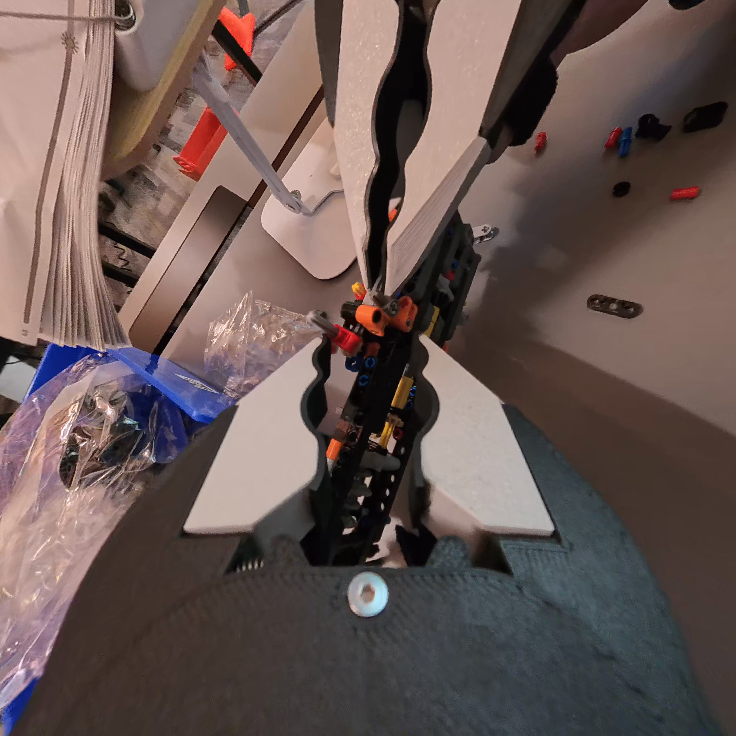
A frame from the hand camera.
If I drew a straight line from the lego assembly seen at x=381, y=406 to the orange connectors seen at x=370, y=316, how long would it be? Answer: 1.6 in
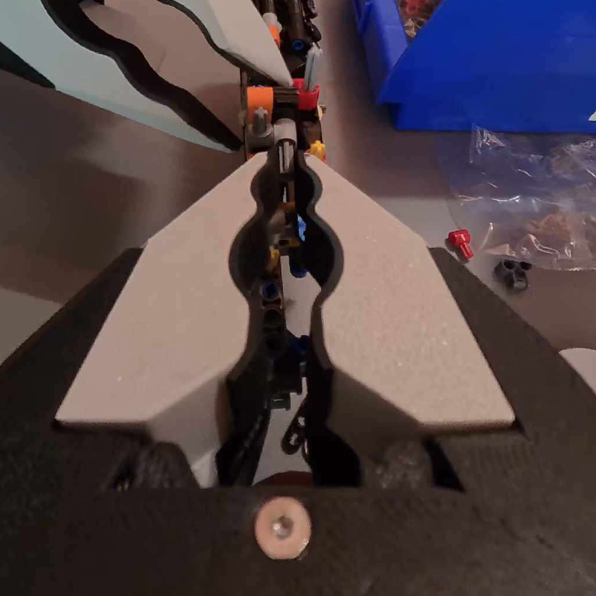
If I drew a straight line from the surface at x=301, y=31 to the surface at x=430, y=323, how long would it be? Answer: 5.2 in
